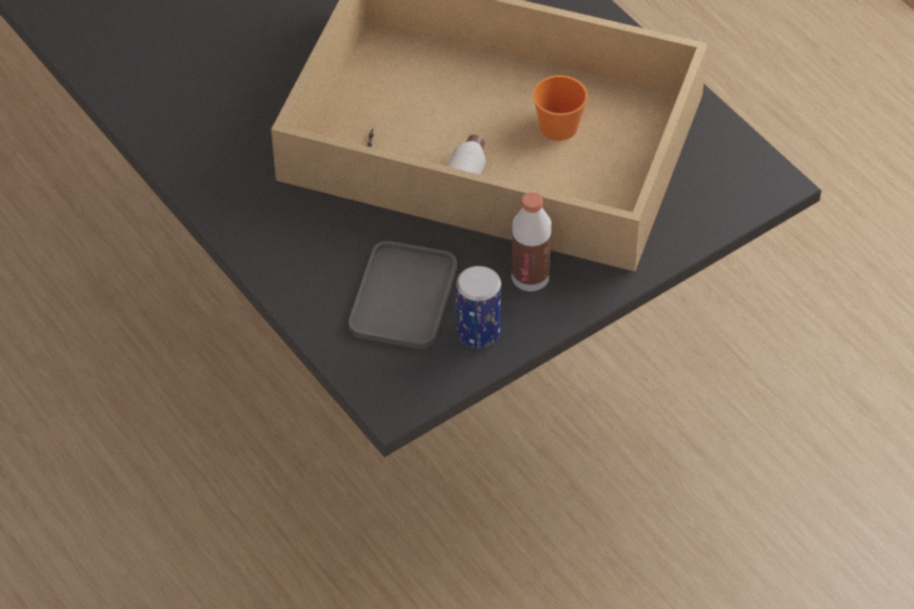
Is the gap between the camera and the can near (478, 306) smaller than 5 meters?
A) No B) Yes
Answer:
B)
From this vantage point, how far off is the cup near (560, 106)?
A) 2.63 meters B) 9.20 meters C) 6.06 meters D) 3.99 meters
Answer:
D)
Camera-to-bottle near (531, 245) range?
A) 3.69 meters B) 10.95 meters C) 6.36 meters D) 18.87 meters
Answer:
A)
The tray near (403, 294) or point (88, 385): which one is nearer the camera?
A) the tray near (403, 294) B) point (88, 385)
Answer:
A)
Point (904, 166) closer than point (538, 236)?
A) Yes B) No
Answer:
B)
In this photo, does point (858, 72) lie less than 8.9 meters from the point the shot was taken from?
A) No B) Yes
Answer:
B)
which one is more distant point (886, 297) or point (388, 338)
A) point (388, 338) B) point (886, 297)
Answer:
B)
